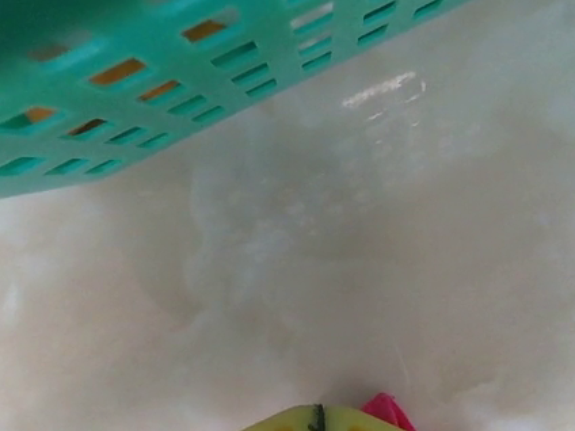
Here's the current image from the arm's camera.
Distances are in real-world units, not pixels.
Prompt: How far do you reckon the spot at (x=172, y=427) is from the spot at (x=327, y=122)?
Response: About 7.2 centimeters.

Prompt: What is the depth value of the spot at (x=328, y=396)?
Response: About 10.7 centimeters.

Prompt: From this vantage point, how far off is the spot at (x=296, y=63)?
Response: Somewhere near 8.8 centimeters.

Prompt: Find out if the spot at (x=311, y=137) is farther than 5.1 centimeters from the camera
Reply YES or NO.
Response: YES.

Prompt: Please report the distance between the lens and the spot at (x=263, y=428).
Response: About 8.0 centimeters.

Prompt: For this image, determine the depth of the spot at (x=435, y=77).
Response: Maybe 11.0 centimeters.

